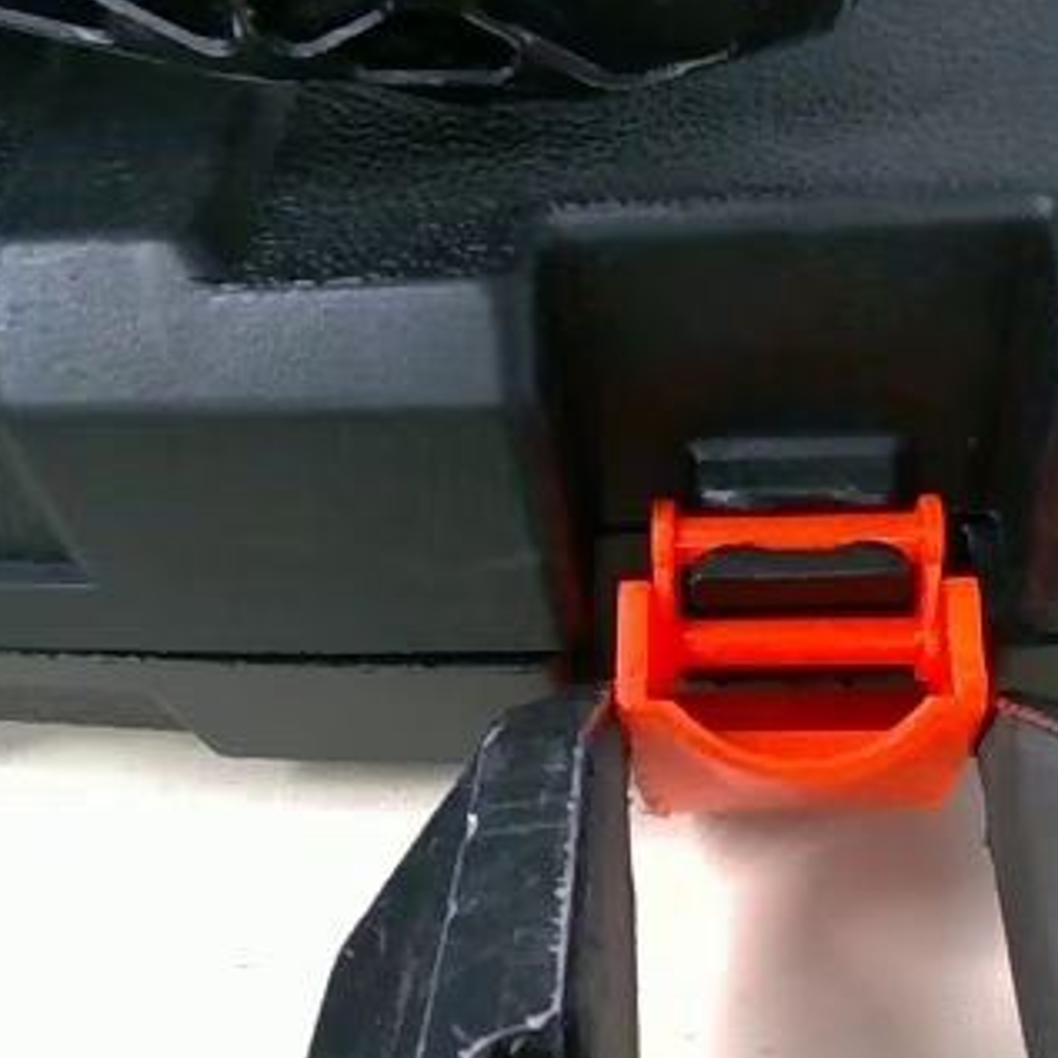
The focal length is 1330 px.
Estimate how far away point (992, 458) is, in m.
0.101
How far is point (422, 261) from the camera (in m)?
0.088
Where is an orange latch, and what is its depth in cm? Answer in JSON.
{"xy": [762, 702], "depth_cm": 10.7}
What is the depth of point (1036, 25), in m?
0.099
